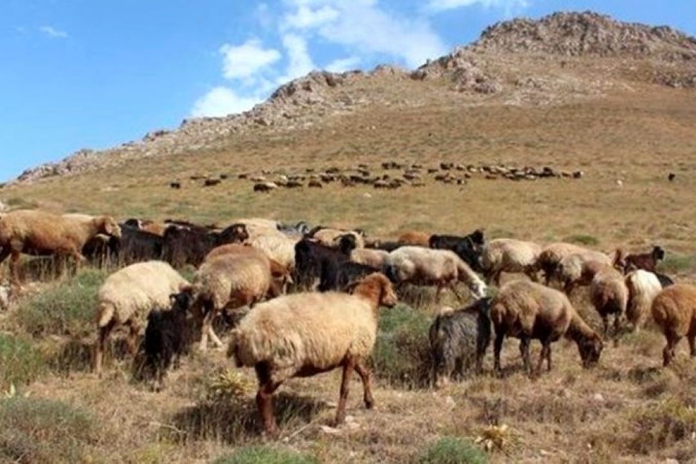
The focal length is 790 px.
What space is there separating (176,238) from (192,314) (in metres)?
4.99

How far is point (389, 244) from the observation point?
16922 millimetres

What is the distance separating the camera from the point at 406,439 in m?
7.67

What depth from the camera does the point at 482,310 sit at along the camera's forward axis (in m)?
10.6

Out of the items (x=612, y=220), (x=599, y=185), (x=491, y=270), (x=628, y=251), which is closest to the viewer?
(x=491, y=270)

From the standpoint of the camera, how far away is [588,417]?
852cm

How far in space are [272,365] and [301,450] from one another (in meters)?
0.83

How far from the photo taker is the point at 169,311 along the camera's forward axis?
370 inches

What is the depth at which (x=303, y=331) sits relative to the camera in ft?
24.9

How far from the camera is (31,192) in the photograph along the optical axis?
1692 inches

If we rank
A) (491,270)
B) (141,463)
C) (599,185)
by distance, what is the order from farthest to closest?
1. (599,185)
2. (491,270)
3. (141,463)

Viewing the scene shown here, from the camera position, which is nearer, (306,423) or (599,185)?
(306,423)

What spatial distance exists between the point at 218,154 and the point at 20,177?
79.4ft

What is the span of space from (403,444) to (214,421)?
189 centimetres

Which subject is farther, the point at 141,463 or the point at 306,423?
the point at 306,423

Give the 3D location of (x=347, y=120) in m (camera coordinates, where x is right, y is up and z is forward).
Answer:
(-0.09, 10.91, 77.06)

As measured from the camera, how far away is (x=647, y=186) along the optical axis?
43.3m

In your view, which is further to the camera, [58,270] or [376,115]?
[376,115]

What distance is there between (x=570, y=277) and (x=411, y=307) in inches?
141

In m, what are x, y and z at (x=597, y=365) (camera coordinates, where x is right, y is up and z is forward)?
(3.42, -1.83, 10.84)

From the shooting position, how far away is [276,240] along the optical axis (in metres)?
14.8

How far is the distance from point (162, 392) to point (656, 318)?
22.2ft

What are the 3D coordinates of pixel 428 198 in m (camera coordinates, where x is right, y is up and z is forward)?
(3.76, 1.56, 37.03)
